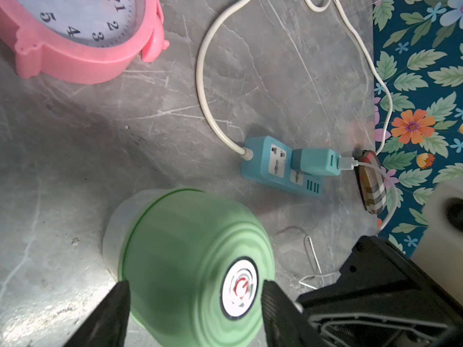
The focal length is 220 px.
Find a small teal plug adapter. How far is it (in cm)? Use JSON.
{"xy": [315, 162], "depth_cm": 27.4}
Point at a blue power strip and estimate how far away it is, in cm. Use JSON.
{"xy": [267, 169], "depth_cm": 26.6}
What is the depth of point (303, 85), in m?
0.382
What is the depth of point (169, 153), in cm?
21.6
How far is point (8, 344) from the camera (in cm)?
14.1
